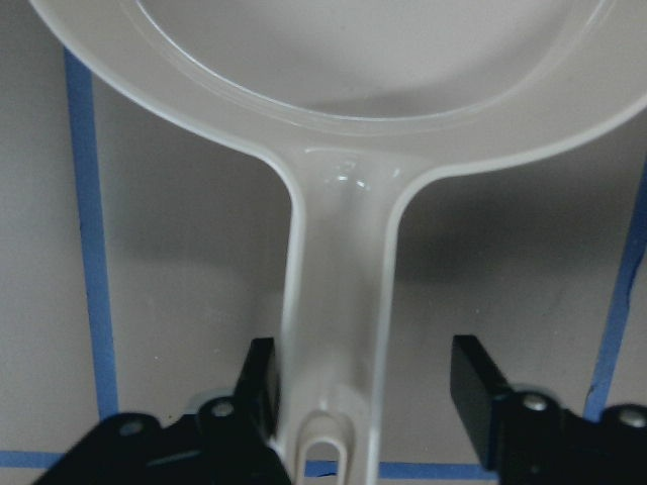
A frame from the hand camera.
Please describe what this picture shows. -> A pale, rounded object with a long handle that has a hole near its end appears above a light surface marked with blue lines, with two black gripper fingers at the bottom.
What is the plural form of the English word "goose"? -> The plural form of "goose" is "geese".
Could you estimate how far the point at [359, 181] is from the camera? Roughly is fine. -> 16 cm.
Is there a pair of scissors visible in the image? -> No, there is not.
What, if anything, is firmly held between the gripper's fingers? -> Nothing is firmly held.
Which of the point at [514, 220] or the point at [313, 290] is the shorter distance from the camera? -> The point at [313, 290].
